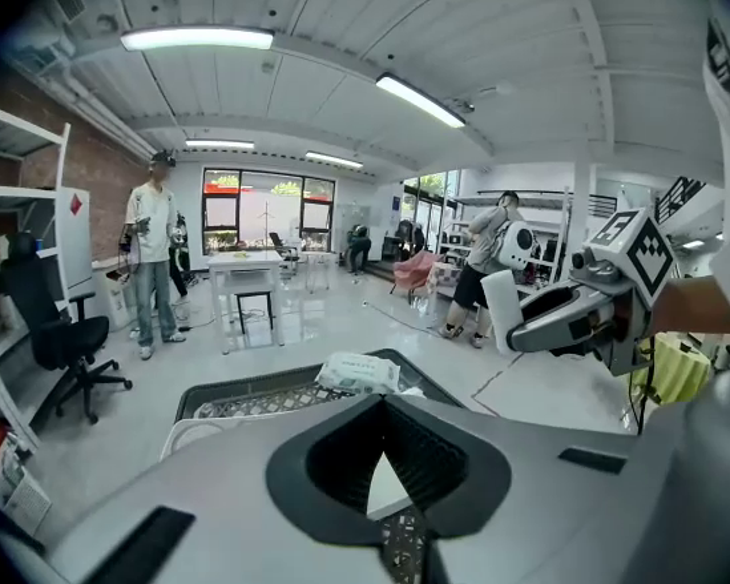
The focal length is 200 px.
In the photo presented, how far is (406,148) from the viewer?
3463 millimetres

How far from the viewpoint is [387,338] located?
2.078 metres

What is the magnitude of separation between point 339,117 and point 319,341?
3266mm

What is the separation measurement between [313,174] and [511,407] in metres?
5.870

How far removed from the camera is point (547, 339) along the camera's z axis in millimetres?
128

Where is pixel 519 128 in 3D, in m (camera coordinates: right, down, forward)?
(2.106, -2.355, 1.878)

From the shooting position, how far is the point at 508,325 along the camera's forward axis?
0.160m

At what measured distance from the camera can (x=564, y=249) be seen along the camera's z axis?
70.37 inches

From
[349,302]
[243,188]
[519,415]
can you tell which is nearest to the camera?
[519,415]

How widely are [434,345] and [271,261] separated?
5.645ft

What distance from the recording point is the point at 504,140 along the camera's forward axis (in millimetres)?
2309

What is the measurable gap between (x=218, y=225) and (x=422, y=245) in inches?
208.91

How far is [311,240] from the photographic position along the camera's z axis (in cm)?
540.1

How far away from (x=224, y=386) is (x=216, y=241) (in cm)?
536.9

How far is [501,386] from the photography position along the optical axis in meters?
1.324

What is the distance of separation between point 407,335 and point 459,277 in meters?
0.880

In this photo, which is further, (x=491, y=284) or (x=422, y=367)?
(x=422, y=367)

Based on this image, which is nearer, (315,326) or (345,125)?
(315,326)

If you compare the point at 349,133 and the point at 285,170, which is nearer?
the point at 349,133

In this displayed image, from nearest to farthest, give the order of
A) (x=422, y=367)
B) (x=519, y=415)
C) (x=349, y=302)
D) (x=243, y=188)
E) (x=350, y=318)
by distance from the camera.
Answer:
1. (x=519, y=415)
2. (x=422, y=367)
3. (x=350, y=318)
4. (x=349, y=302)
5. (x=243, y=188)

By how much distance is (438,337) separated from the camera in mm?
2141

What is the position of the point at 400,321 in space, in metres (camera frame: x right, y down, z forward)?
(0.458, 0.379, 2.527)

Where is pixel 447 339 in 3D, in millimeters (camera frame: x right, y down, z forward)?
(912, 537, 2078)
